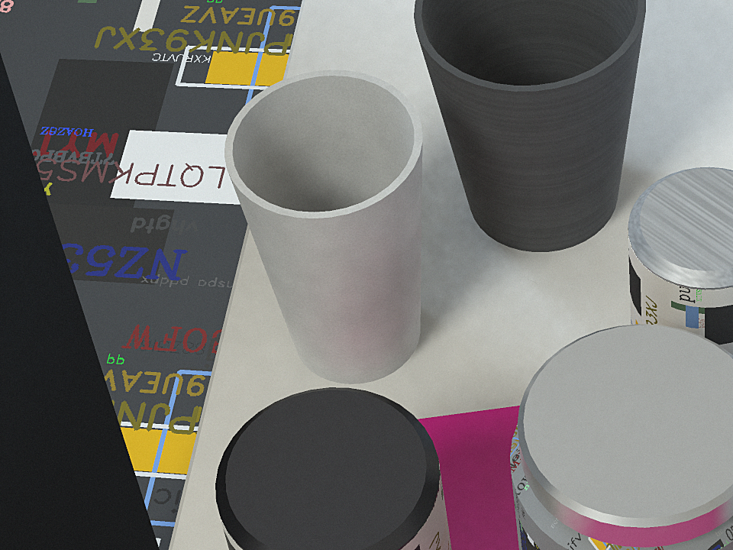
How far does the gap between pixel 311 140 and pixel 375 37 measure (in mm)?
161

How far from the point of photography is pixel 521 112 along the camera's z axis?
88.6 cm

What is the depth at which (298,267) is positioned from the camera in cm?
87.0

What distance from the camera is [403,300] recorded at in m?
0.904

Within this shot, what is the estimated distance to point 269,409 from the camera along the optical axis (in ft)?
2.596

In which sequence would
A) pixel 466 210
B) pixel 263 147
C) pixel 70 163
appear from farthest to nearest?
pixel 70 163, pixel 466 210, pixel 263 147

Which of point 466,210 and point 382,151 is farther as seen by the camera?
point 466,210

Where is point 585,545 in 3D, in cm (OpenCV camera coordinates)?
(6.7, 8.3, 72.7)

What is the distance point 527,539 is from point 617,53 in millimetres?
213

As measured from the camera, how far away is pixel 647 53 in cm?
103.0

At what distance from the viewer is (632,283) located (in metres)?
0.809

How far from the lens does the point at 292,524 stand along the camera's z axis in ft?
2.498

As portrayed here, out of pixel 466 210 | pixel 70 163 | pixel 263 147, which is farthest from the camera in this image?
pixel 70 163

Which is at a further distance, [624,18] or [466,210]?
[466,210]

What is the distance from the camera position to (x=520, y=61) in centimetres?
97.1

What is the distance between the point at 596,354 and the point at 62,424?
0.674m

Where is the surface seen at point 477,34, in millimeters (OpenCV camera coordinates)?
(45, -96, 953)

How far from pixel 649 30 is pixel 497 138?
0.536 feet

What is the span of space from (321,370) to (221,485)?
16.3 centimetres

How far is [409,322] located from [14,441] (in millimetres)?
432

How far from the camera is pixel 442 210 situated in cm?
98.6

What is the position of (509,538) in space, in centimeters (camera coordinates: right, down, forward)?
(5.3, 9.7, 87.9)

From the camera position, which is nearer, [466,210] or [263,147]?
[263,147]
